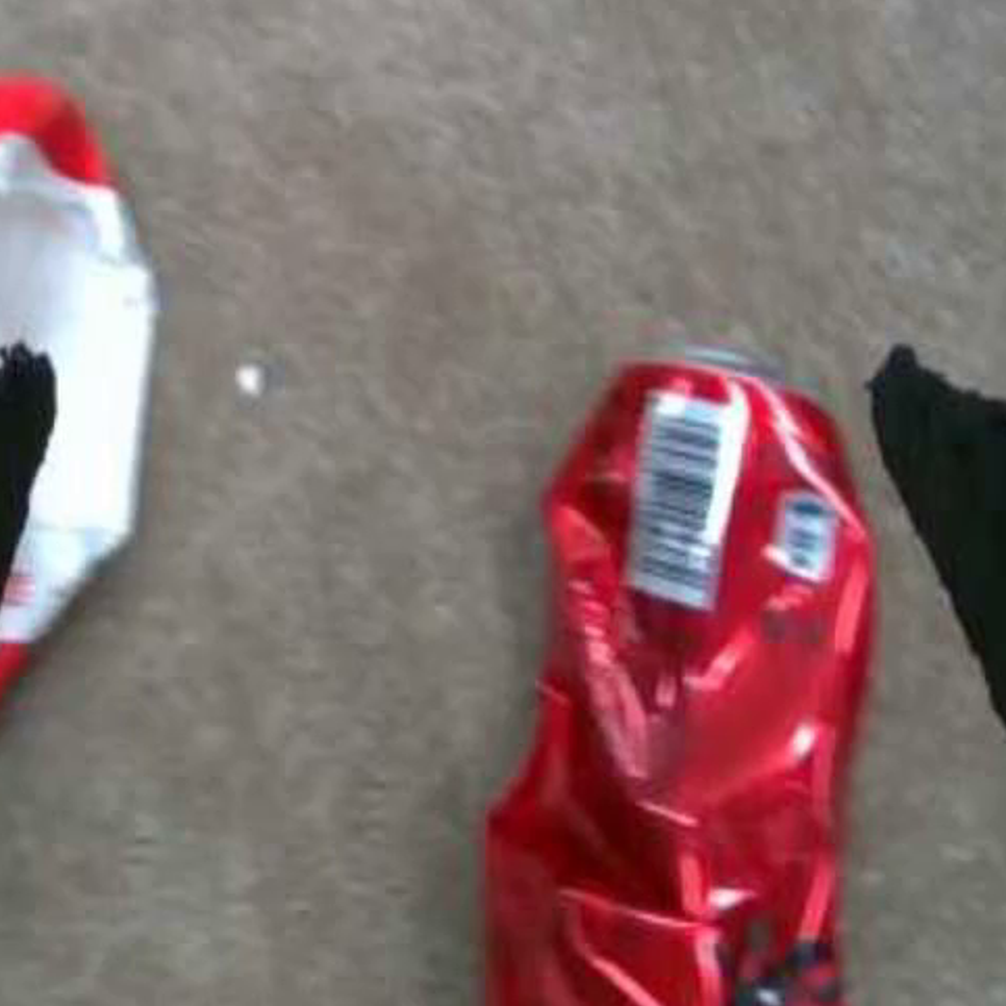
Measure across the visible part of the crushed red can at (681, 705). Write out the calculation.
Physical size ≈ 6.5 cm
Edges: (537, 698), (857, 715)
Apparent size = sqrt((857 - 537)^2 + (715 - 698)^2) = 320 px
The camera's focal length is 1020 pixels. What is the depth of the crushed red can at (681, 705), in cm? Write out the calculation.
Depth = focal length * physical size / apparent size = 1020 * 6.5 / 320 = 20.7 cm
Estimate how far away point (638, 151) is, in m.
0.296
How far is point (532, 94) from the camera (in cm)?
30.6
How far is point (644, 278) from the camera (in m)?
0.283
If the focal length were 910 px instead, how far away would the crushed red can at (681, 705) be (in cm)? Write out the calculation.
Depth = focal length * physical size / apparent size = 910 * 6.5 / 320 = 18.5 cm
